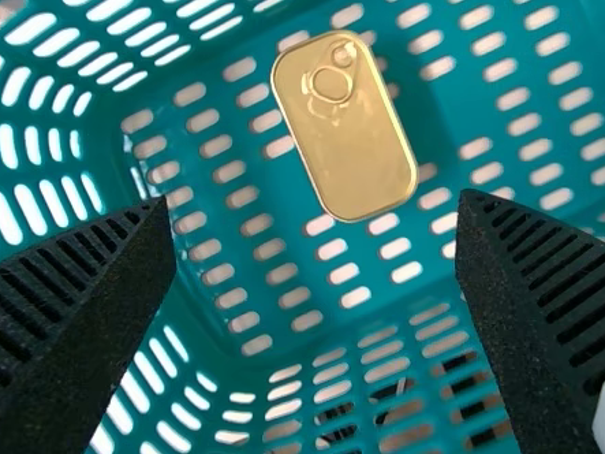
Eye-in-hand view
**Question:** Q: distance between pixel x=490, y=97 and the can near x=344, y=122?
a. 21.3 cm
b. 5.2 cm
c. 10.5 cm
**Answer:** c.

**Question:** Q: distance between pixel x=213, y=308 and pixel x=124, y=404?
a. 3.1 cm
b. 9.5 cm
c. 1.7 cm
d. 5.4 cm
**Answer:** b.

**Question:** Q: distance between pixel x=250, y=133 and pixel x=265, y=410?
a. 16.5 cm
b. 27.5 cm
**Answer:** a.

